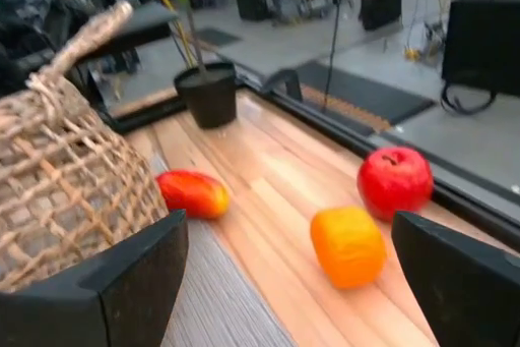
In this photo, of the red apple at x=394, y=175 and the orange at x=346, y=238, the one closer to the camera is the orange.
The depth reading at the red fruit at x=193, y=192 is 40.6 centimeters.
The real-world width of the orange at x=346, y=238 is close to 6.5 centimeters.
